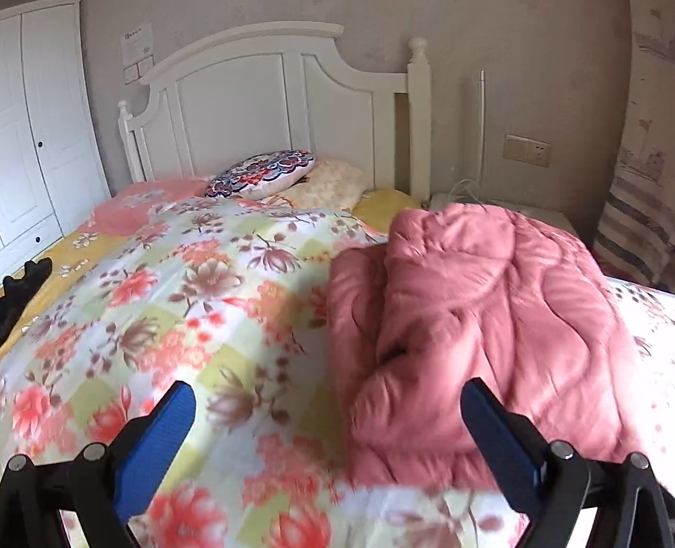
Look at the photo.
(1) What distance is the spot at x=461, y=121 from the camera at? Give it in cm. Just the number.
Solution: 98.8
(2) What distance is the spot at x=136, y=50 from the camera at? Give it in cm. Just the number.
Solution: 119.5
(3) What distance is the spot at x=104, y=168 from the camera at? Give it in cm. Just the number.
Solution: 173.6
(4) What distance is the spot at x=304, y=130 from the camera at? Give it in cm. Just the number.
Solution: 117.8
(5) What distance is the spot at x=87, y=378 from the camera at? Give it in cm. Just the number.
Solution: 27.0
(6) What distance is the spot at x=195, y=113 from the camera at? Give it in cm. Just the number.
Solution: 127.5
